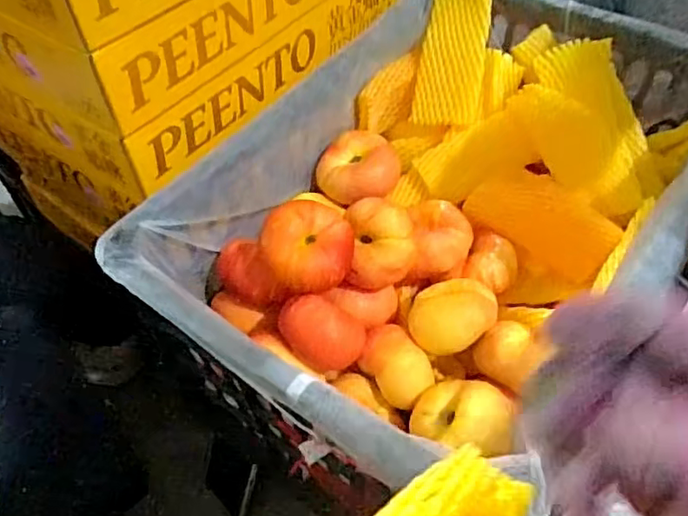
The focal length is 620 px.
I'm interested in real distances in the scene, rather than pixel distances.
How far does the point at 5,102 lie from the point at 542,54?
0.516 metres

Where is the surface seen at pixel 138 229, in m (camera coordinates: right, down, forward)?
(-0.151, -0.021, 0.451)

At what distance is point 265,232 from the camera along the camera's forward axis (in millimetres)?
483

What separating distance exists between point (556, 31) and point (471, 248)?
251mm

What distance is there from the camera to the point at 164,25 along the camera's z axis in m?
0.458

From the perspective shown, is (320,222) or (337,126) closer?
(320,222)

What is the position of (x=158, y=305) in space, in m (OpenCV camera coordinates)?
(-0.123, 0.031, 0.409)

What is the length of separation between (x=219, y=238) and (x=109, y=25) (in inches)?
7.47

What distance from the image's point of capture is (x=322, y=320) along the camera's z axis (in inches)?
18.40

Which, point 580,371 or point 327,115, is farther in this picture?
point 327,115

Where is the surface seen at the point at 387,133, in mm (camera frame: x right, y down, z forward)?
(46, -131, 646)

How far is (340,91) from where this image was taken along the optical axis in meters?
0.583

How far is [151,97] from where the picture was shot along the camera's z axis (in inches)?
18.85

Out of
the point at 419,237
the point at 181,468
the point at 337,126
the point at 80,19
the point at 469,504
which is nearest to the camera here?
the point at 469,504

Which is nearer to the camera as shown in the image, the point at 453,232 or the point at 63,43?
the point at 63,43

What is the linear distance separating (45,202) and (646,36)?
2.286ft

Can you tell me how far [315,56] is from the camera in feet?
2.046

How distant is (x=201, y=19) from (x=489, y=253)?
0.315 metres

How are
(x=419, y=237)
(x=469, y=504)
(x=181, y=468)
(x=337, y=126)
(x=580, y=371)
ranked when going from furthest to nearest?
(x=181, y=468)
(x=337, y=126)
(x=419, y=237)
(x=469, y=504)
(x=580, y=371)

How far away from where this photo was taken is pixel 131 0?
42.3cm

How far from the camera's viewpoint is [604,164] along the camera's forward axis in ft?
1.830

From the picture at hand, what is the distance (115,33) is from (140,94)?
54 millimetres

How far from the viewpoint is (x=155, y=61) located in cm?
46.7
